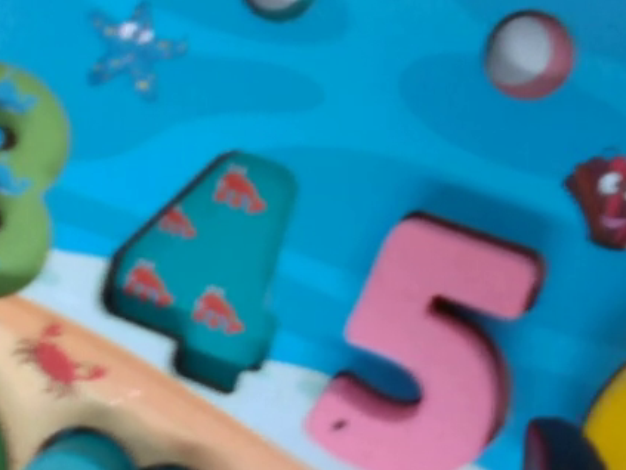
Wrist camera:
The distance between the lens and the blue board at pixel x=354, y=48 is fourteen centimetres.
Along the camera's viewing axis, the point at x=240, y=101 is fourteen centimetres out.
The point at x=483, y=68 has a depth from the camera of thirteen centimetres.
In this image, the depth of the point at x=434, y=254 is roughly thirteen centimetres.
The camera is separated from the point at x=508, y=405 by thirteen centimetres.
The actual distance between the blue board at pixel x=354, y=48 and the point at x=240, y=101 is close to two centimetres.
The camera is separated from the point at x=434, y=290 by thirteen centimetres.
